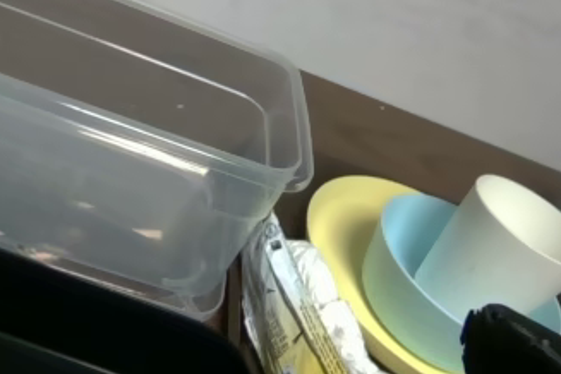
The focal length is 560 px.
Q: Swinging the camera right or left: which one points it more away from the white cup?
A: left
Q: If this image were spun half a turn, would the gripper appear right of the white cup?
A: yes
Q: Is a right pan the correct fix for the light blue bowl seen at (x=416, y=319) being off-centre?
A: yes
